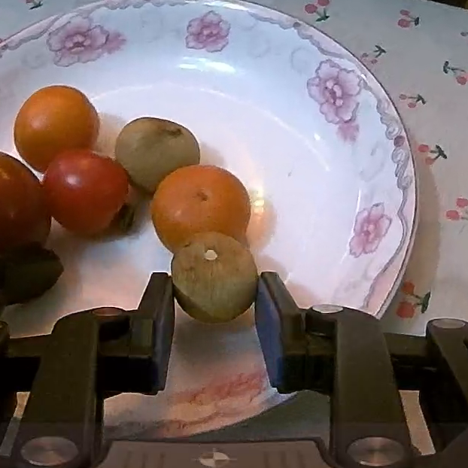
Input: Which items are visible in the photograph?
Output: Orange, red and greenish-brown round produce, a dark object, a floral dish, a patterned cloth and a gripper
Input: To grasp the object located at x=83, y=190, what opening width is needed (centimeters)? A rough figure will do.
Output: 3
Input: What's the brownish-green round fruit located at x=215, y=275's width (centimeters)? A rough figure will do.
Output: 2
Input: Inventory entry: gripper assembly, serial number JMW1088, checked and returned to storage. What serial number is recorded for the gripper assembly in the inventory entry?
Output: The recorded serial number is JMW1088.
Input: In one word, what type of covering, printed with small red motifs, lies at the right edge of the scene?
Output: Tablecloth
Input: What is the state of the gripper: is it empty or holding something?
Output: Holding something between its jaws
